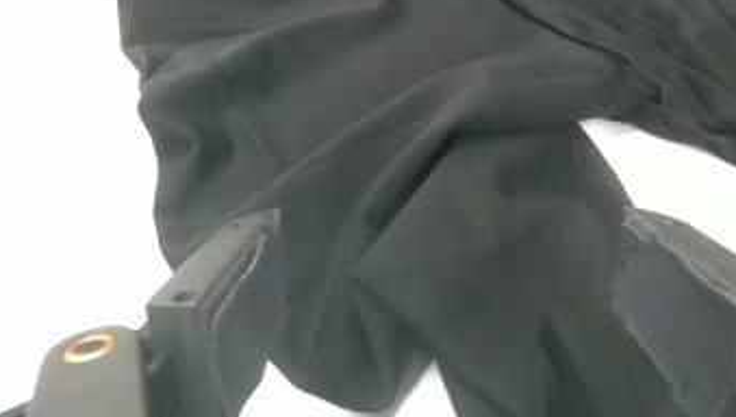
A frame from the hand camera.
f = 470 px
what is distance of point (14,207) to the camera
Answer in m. Around 0.170 metres
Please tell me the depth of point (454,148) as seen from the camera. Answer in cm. Around 14.7 centimetres
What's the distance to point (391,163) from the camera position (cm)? Around 14.9 centimetres
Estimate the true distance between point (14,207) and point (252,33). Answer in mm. Around 115 millimetres
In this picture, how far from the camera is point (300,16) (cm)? Around 22.4 centimetres
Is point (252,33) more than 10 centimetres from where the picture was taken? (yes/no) Yes
